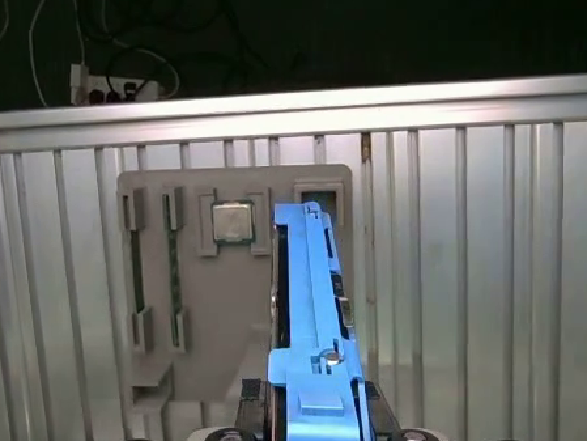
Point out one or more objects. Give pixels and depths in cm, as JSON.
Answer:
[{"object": "ribbed table", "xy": [541, 276], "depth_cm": 45.4}, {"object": "grey parts holder", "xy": [188, 329], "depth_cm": 47.4}, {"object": "disk", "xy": [233, 223], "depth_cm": 44.5}]

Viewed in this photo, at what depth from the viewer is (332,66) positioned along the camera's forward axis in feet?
4.058

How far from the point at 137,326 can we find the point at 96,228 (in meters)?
0.098

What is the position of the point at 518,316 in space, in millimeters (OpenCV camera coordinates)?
(197, 84, 460)

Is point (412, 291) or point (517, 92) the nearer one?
point (517, 92)

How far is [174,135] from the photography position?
17.92 inches

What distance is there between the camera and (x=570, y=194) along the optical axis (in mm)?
440

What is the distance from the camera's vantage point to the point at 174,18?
1.245 meters

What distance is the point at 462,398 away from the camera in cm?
47.9

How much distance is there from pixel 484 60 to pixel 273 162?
954 millimetres

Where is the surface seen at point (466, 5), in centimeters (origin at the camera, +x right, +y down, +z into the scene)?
(40.4, -50.3, 119.9)

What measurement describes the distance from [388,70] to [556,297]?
88.5cm

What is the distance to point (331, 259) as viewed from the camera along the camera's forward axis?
0.202m

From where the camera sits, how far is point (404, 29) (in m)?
1.215

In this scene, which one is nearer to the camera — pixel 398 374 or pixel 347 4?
pixel 398 374

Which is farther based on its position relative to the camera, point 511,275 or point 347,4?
point 347,4

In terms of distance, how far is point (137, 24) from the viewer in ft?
4.116

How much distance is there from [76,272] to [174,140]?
157 mm
